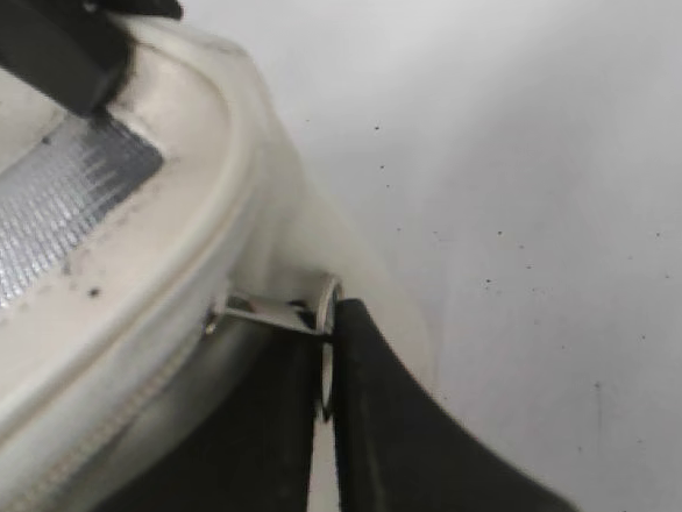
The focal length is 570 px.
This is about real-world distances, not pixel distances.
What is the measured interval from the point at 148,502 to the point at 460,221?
14.9 centimetres

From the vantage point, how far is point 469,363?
0.175 metres

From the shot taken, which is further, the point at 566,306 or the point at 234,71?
the point at 566,306

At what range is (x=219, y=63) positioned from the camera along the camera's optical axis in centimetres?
8.4

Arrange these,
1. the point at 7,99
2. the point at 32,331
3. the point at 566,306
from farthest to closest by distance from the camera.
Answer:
the point at 566,306
the point at 7,99
the point at 32,331

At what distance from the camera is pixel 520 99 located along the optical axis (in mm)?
198

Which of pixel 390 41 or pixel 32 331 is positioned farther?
pixel 390 41

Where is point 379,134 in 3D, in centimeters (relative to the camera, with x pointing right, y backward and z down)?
(1.5, -21.4, -4.6)

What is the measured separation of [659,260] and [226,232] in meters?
0.139

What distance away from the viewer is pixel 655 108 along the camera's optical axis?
0.590 feet

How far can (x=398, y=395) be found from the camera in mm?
84

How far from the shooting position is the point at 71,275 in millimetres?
78

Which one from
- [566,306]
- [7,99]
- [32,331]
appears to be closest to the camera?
[32,331]

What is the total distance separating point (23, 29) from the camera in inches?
3.38

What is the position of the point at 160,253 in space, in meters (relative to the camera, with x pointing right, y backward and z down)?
(-0.024, -0.075, 0.000)

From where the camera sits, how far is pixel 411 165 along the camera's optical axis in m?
0.205

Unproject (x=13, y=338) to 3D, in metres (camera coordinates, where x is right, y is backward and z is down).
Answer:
(-0.043, -0.076, 0.011)

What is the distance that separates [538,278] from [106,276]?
0.445 ft

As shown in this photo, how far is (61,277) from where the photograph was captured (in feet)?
0.258

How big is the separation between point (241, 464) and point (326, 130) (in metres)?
0.172

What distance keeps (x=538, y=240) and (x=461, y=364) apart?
0.046 meters

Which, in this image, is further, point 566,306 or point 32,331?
point 566,306
